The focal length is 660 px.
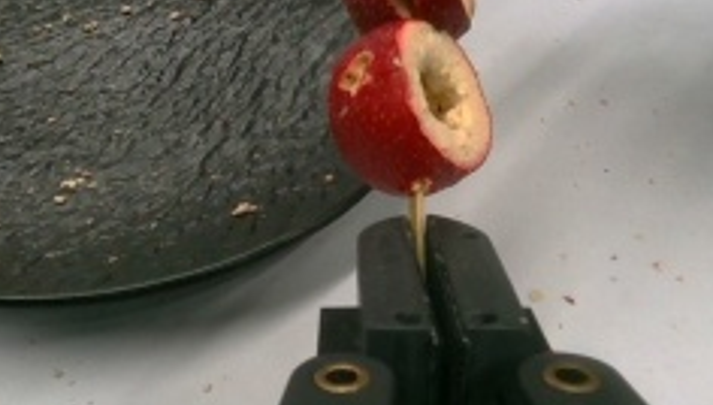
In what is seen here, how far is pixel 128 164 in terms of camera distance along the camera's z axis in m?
0.204

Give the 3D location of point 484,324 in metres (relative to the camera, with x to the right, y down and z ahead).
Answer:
(0.015, 0.014, 0.075)

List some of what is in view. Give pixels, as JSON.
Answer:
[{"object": "thin wooden skewer", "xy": [415, 207]}]

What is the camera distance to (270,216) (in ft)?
0.587

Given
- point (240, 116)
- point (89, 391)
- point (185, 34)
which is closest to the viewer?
point (89, 391)

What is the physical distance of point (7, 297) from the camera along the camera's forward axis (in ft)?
0.489

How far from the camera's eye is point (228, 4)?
0.271 metres

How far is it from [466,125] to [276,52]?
0.167m

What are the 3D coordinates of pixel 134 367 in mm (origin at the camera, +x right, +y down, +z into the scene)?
(-57, 42, 165)

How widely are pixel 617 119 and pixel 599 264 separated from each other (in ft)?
0.257

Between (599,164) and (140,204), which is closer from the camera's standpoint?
(140,204)

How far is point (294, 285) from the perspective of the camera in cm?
18.6

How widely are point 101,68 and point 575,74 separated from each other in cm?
18.5

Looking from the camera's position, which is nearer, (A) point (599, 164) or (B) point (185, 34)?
(A) point (599, 164)

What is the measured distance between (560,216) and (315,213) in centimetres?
8.4

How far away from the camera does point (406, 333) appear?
7.6cm

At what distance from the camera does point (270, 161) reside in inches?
7.99

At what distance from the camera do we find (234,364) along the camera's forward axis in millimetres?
167
